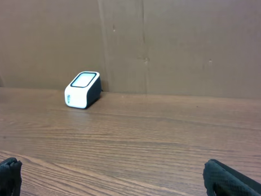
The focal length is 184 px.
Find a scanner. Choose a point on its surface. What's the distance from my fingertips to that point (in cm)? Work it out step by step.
Where the fingertips would meet: pixel (116, 168), depth ≈ 9.5 cm
Scanner: pixel (83, 89), depth ≈ 58.0 cm
Ahead = object depth - fingertip depth = 58.0 - 9.5 = 48.5 cm
Right of the fingertips ≈ -10.6 cm
Down from the fingertips ≈ -7.1 cm
Total distance = √(ahead² + right² + down²) = √(48.5² + (-10.6)² + (-7.1)²) = 50.1 cm
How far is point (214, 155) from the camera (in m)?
0.350
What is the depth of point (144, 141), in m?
0.412
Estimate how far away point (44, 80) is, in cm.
83.7
